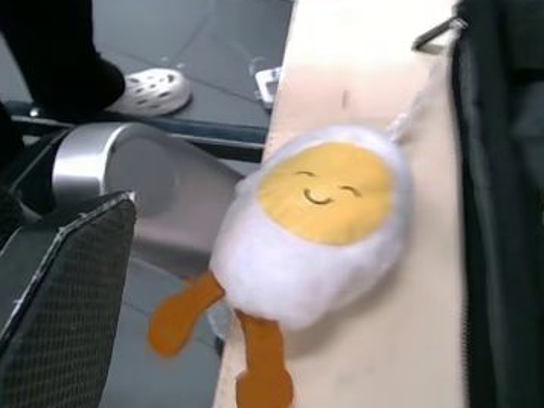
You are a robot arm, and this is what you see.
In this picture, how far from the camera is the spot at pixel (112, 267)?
Approximately 9.1 centimeters.

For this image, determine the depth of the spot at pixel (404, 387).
Approximately 19.5 centimeters.

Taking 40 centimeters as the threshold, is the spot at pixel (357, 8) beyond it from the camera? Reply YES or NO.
NO.

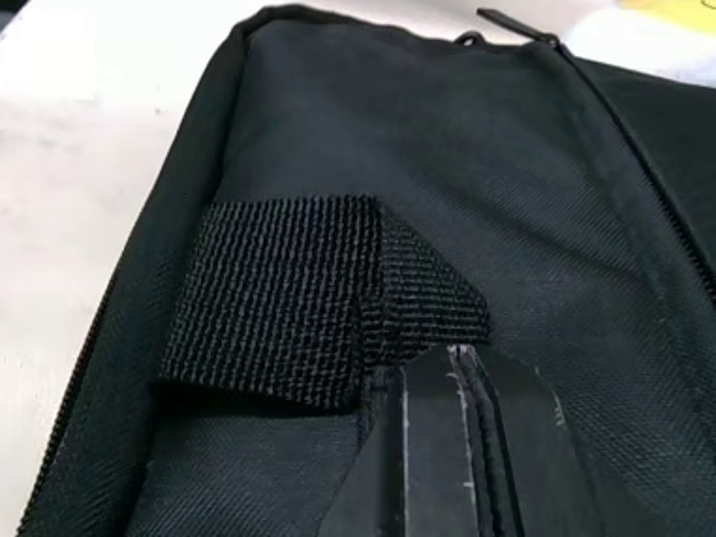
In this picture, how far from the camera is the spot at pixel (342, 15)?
Approximately 22.8 centimeters.

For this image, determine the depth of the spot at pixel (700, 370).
Approximately 10.9 centimeters.

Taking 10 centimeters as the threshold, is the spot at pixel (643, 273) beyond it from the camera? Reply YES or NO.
YES.

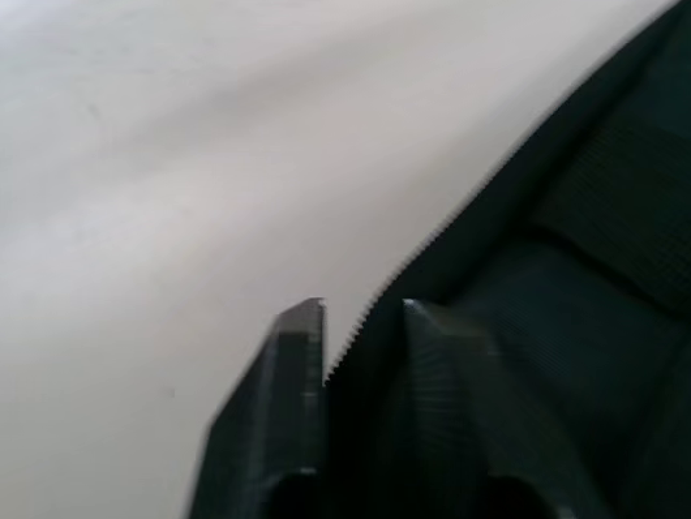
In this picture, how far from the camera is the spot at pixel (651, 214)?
Approximately 10.6 centimeters.

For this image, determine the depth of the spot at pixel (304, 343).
Approximately 7.5 centimeters.

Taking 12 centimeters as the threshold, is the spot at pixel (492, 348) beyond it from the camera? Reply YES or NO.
NO.

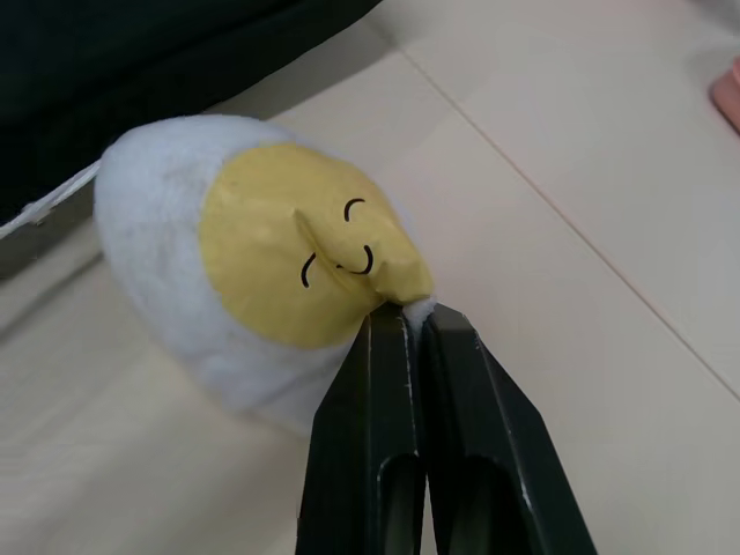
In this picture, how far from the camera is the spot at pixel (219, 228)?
Approximately 9.1 centimeters.

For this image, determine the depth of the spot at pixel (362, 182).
Approximately 10.5 centimeters.

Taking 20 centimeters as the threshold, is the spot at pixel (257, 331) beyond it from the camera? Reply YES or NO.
NO.

